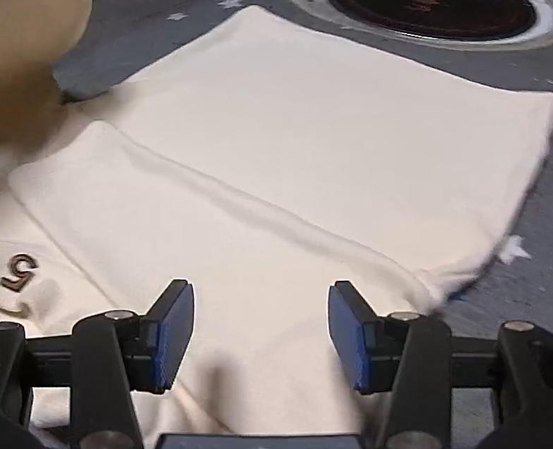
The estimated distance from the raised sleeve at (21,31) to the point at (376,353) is 26.1 centimetres.
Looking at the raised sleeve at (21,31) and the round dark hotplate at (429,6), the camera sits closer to the raised sleeve.
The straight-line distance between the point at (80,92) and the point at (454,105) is 27.9 centimetres.
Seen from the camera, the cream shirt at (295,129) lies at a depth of 32.0 centimetres.
